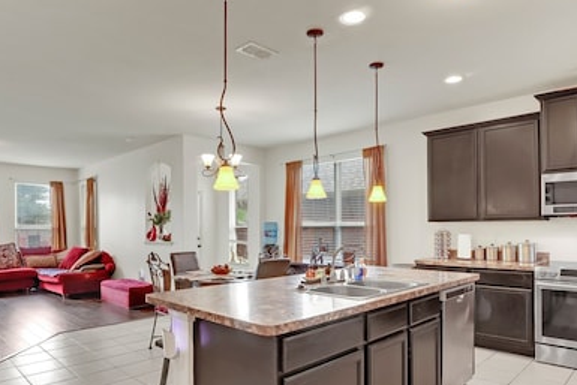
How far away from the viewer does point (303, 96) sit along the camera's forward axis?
465 centimetres

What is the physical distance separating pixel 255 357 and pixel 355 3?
2309 mm

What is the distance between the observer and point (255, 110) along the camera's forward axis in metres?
5.18

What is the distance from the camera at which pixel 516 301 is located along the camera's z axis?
12.9 ft

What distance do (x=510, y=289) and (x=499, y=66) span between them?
2.16 m

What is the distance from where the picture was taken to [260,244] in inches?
292

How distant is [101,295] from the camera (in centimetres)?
771

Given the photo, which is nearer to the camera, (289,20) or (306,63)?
(289,20)

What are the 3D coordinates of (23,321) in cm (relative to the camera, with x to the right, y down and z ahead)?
(-383, 187, 552)

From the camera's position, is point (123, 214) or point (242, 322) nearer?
point (242, 322)

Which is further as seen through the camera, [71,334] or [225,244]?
[225,244]

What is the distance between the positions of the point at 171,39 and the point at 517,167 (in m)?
3.65

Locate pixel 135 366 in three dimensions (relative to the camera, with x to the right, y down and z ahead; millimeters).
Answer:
(-1474, 1679, 3654)

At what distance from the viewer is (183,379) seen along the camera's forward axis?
204 cm

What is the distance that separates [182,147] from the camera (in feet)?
21.1

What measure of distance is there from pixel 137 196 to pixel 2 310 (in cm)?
290

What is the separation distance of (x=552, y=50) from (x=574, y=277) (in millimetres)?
2014

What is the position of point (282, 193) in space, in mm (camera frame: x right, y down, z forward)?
(-119, 61, 7362)

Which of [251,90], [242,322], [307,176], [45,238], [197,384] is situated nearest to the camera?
[242,322]

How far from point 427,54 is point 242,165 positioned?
14.2 ft

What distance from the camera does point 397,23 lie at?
120 inches

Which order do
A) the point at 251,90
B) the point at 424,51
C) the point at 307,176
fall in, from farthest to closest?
the point at 307,176 > the point at 251,90 > the point at 424,51

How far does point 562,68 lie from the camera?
3929mm
